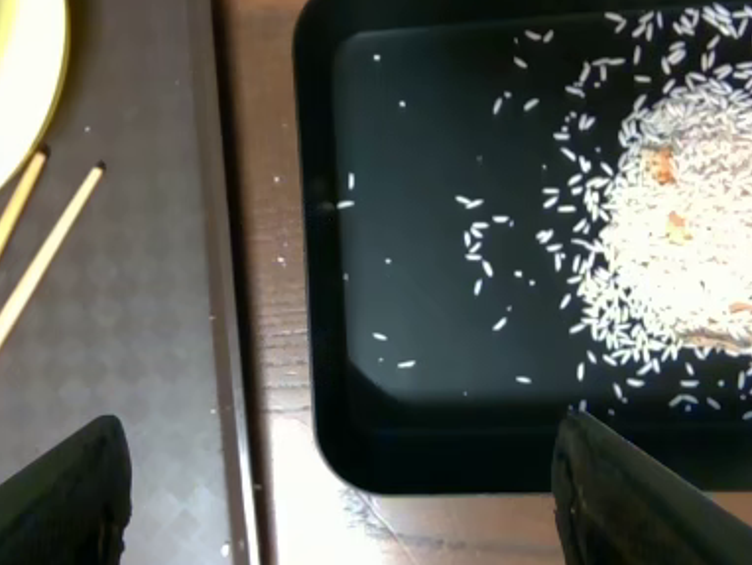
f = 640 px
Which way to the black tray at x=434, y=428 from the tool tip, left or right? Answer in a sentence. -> Pretty sure it's right.
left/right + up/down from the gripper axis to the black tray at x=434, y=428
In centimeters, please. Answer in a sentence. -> You'd move 4.3 cm right and 11.3 cm down.
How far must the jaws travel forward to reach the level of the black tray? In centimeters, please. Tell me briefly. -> 13.8 cm forward.
